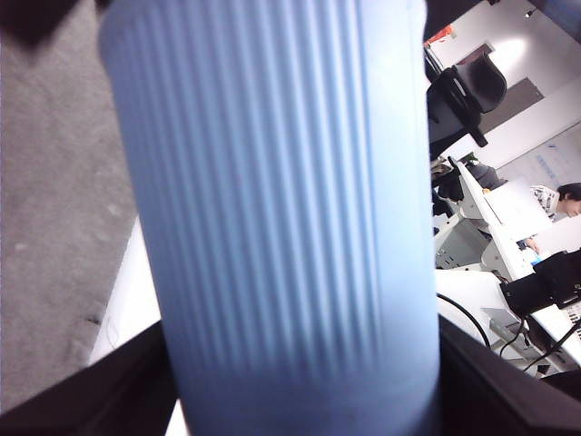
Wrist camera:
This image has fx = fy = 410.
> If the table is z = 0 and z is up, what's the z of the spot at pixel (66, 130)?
Roughly 0.0 cm.
